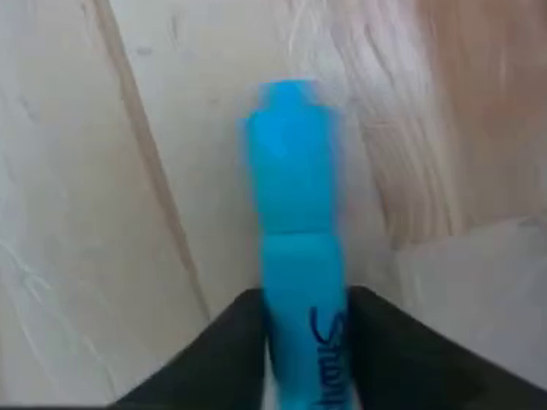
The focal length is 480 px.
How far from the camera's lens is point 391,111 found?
10.2 centimetres

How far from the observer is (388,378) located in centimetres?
7.9

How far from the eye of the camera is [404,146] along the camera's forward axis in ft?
0.34

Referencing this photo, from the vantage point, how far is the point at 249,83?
0.10 metres

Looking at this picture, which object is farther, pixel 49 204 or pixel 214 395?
pixel 49 204

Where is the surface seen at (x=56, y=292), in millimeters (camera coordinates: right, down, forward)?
(-48, 20, 104)

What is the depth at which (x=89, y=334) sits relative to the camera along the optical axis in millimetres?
106

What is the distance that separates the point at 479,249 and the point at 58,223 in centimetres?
9.3

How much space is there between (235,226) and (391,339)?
4.2 cm

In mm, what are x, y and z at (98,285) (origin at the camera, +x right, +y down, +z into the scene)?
(-39, 18, 104)

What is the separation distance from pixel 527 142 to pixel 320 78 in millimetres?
46

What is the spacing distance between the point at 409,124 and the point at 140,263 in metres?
0.07

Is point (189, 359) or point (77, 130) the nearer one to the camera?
point (189, 359)

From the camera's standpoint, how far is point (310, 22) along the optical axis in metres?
0.10

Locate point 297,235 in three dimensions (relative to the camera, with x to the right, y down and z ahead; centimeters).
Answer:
(0.5, 0.6, 9.5)

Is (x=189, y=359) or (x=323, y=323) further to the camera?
(x=323, y=323)

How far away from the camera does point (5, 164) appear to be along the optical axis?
0.10 meters

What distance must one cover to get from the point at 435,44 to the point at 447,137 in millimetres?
19

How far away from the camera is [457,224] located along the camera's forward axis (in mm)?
105

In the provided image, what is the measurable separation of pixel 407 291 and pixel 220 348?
51mm

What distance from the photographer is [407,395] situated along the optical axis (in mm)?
72
